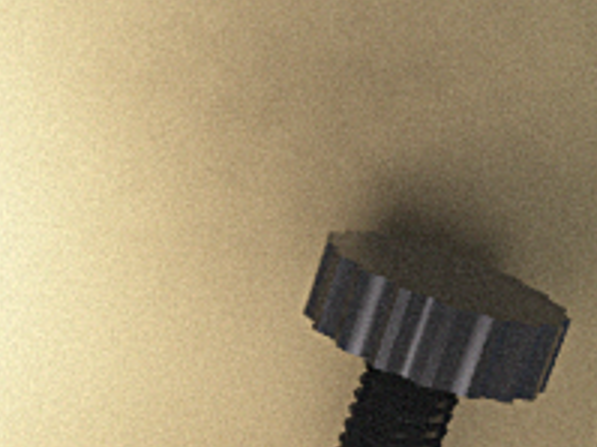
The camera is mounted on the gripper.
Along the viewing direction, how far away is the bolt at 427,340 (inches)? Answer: The depth is 5.9 in.
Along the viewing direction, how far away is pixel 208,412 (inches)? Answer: The depth is 7.5 in.
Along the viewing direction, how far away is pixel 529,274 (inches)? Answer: The depth is 7.4 in.
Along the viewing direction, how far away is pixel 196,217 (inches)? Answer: The depth is 7.2 in.
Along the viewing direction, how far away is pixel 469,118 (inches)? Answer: The depth is 7.1 in.
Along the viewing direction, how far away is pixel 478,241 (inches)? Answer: The depth is 7.3 in.
